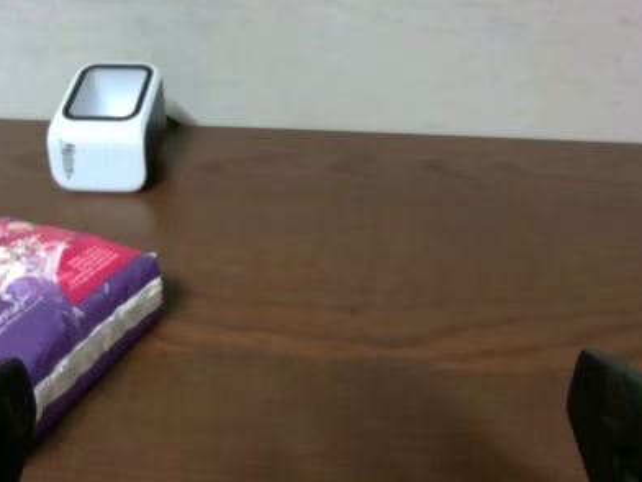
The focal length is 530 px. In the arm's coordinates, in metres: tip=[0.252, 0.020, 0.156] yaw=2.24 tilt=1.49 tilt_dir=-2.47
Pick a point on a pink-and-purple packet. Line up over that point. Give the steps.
Pink-and-purple packet: pixel (45, 295)
Going straight down, the gripper lands: below the image
Gap right in the image ≈ -0.131 m
Gap up in the image ≈ 0.151 m
Image right, in the arm's axes = (cos(yaw), sin(yaw)) = (cos(2.24), sin(2.24)) = (-0.620, 0.784)
Image up, in the arm's axes = (-sin(yaw), cos(yaw)) = (-0.784, -0.620)
Move = gap right × image right + gap up × image up = -0.131 × (-0.620, 0.784) + 0.151 × (-0.784, -0.620) = (-0.037, -0.196) m
Target = tip + move = (0.252, 0.020) + (-0.037, -0.196) = (0.215, -0.176) m
Length of the move = √((-0.037)² + (-0.196)²) = 0.199 m
Lined up before moving (within 0.02 m)? 0.199 ≥ 0.02, so no
